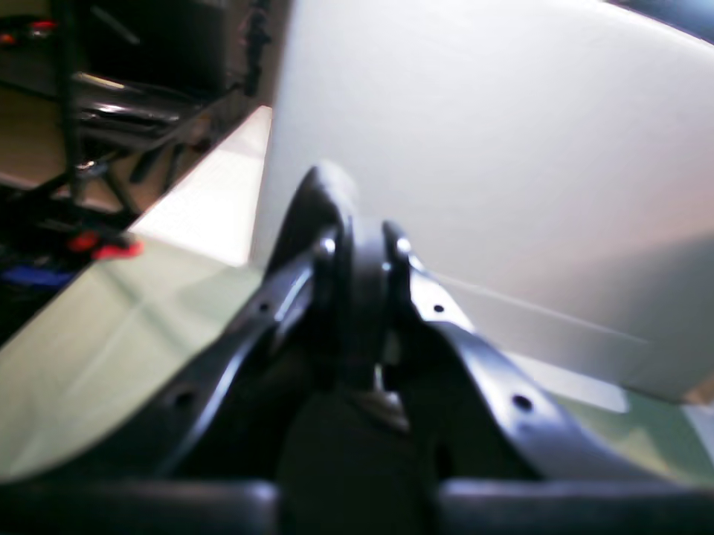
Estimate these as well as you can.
Q: What's the additional depth of the point at (610, 247) compared with the point at (64, 365)? In centimeters, please. Reply in plain English.
A: Depth difference is 9.2 centimeters.
Q: The point at (384, 109) and the point at (610, 247): distance? In centimeters, please. Reply in plain English.
A: I get 34.6 centimeters.
Q: Is it the point at (426, 45) or the point at (253, 176) that's closer to the camera? Reply in plain English.
A: The point at (426, 45) is the nearer one.
